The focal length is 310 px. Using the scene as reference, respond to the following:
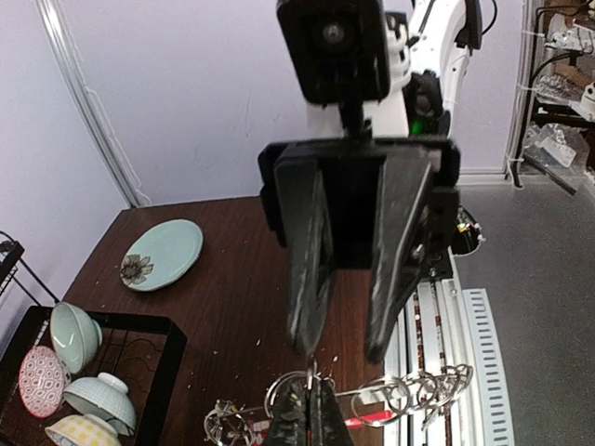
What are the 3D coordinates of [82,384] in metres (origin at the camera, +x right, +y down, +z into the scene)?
(-0.283, 0.192, 0.293)

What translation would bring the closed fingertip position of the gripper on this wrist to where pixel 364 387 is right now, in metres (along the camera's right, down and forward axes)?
(0.072, 0.144, 0.263)

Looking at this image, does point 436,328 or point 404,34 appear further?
point 436,328

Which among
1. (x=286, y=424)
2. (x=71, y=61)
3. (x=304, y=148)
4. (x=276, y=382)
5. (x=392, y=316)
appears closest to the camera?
(x=286, y=424)

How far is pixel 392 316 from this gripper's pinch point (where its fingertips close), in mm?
37

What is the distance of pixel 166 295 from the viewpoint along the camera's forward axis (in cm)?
53.1

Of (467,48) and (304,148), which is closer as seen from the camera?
(304,148)

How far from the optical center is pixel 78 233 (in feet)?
2.109

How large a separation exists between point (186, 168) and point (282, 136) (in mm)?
280

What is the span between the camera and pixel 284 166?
136mm

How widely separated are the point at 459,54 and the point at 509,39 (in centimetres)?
24.1

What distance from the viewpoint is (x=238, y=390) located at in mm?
384

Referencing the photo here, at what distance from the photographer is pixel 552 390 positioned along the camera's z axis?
11.24 inches

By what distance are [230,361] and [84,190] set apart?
0.603 meters

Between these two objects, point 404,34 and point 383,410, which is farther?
point 383,410

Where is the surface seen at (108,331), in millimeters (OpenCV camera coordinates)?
(-353, 176, 462)

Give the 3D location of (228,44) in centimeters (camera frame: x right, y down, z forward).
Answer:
(-15.7, -37.7, 53.7)

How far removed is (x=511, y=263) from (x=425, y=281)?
16.2cm

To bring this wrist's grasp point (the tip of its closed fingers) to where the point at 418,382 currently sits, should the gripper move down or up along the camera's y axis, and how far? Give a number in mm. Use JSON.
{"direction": "down", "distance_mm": 132}

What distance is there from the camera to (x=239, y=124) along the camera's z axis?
664 mm

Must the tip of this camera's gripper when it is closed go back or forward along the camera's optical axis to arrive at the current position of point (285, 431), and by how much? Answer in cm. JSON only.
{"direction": "back", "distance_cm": 3.0}

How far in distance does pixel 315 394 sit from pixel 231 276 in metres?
0.483

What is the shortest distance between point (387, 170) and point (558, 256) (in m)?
0.522

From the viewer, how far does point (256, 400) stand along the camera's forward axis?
0.371 meters

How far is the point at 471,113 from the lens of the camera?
564 millimetres

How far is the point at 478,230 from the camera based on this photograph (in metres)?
0.512

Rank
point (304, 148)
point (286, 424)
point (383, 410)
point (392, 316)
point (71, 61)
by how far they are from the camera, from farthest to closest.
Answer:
point (71, 61), point (383, 410), point (304, 148), point (392, 316), point (286, 424)
